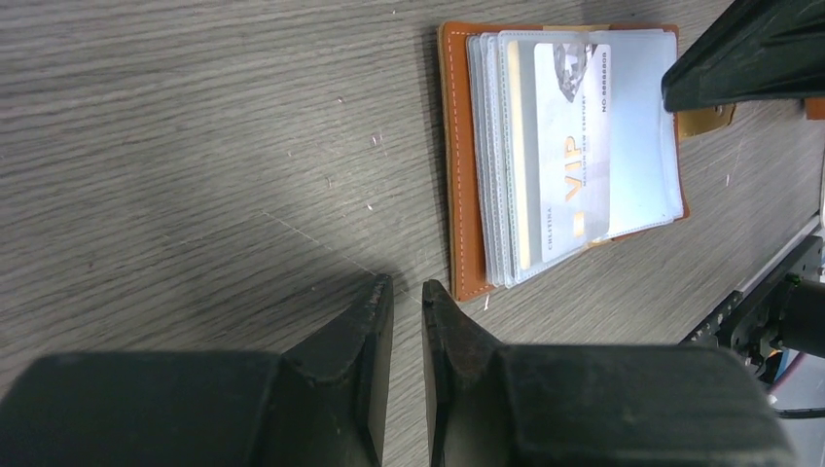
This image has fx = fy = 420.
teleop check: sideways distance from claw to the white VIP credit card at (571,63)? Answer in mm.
66 mm to the right
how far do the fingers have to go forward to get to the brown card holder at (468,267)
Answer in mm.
13 mm
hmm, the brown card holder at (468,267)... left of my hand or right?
right
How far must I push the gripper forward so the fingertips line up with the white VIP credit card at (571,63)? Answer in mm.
78 mm
